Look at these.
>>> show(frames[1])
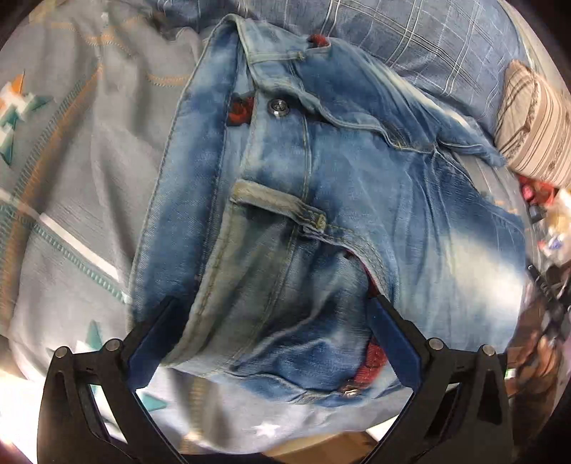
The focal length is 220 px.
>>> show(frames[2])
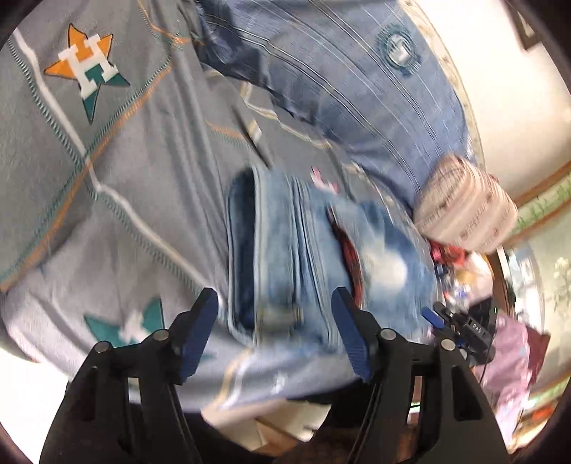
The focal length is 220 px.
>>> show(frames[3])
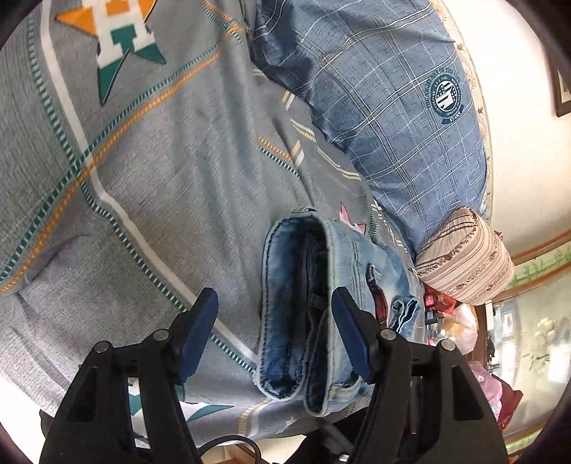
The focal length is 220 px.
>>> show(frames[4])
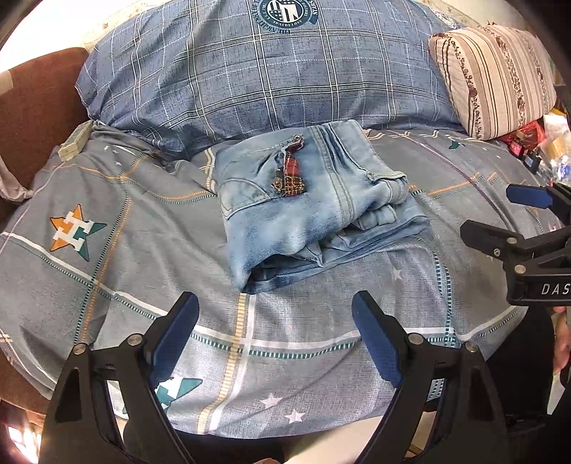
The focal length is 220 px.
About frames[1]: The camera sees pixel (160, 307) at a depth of 9.0 centimetres.
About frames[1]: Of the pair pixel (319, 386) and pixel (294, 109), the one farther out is pixel (294, 109).
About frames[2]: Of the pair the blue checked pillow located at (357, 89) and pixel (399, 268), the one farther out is the blue checked pillow located at (357, 89).
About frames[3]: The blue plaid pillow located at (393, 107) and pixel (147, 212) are 51.1 centimetres apart.
